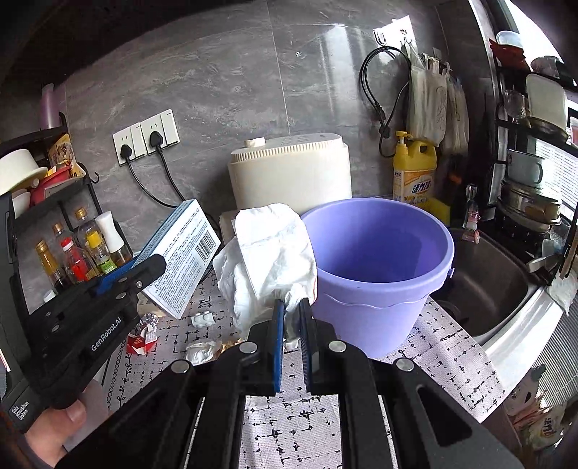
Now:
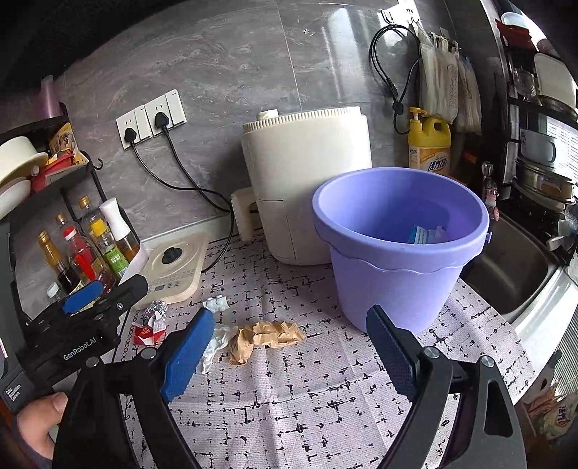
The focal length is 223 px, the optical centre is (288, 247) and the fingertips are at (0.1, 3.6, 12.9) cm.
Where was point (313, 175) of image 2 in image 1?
[293, 206]
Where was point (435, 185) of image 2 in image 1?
[406, 217]
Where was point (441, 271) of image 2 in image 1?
[398, 305]
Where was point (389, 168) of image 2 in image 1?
[364, 199]
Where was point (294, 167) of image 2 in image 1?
[276, 198]
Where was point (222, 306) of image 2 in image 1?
[208, 321]
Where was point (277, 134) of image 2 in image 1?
[261, 167]
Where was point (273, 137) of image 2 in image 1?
[257, 170]
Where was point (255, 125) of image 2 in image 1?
[241, 156]
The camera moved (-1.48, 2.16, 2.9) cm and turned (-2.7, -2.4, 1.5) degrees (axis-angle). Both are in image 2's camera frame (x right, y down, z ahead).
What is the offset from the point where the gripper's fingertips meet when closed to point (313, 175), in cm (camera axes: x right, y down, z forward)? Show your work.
Same point in image 1: (293, 206)
Lens distortion: too large to triangulate
Depth by eye ≈ 29.2 cm
Right of the camera ≈ 3.3 cm
Down from the camera ≈ -9.9 cm
From the fingertips = (right, down, depth) − fingertips = (3.3, -9.9, 29.2) − (0.1, 3.6, 12.9) = (3.2, -13.5, 16.3) cm
If I closed now, would that point be between the fingertips? no
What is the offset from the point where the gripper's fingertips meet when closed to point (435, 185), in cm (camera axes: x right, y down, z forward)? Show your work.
Same point in image 1: (406, 217)
Lens distortion: too large to triangulate
Depth by eye ≈ 24.3 cm
Right of the camera ≈ 19.6 cm
Down from the camera ≈ -8.3 cm
From the fingertips = (right, down, depth) − fingertips = (19.6, -8.3, 24.3) − (0.1, 3.6, 12.9) = (19.5, -11.9, 11.4) cm
If I closed now, would that point be between the fingertips? no
